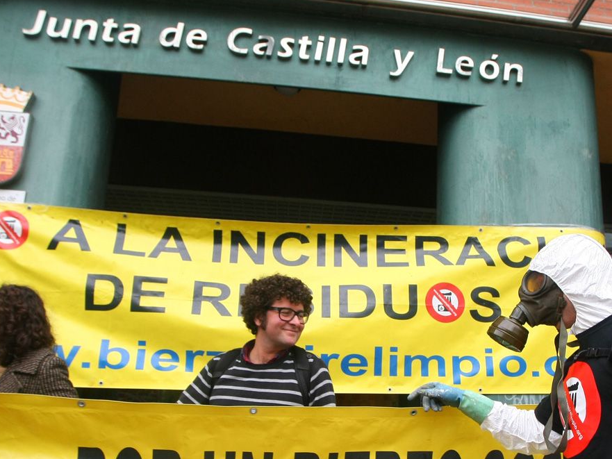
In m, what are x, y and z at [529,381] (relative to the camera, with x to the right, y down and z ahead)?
(1.25, 0.85, 3.60)

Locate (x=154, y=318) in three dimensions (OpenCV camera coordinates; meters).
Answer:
(-0.83, 0.49, 3.59)

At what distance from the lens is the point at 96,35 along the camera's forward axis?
4647 millimetres

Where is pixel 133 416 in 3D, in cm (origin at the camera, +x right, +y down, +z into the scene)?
(-78, 85, 295)

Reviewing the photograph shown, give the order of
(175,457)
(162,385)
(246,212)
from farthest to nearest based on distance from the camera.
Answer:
(246,212) → (162,385) → (175,457)

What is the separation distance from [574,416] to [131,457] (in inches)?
74.4

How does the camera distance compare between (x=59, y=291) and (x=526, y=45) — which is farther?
(x=526, y=45)

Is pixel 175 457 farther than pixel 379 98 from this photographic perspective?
No

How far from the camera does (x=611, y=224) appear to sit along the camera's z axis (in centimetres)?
703

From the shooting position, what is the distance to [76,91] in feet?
15.0

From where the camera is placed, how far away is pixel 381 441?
3011 mm

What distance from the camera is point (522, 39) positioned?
5.01 meters

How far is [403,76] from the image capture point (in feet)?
16.0

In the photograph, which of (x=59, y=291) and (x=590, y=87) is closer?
(x=59, y=291)

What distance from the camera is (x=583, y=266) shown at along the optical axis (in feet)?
7.79

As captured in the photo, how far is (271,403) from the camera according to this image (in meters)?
3.03

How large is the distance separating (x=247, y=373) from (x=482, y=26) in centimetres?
330

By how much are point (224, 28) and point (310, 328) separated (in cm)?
241

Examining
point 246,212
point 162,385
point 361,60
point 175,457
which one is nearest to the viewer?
point 175,457

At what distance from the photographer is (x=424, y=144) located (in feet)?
21.8

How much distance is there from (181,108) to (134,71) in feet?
4.67

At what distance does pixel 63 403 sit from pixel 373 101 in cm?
376

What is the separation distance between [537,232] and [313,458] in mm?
1847
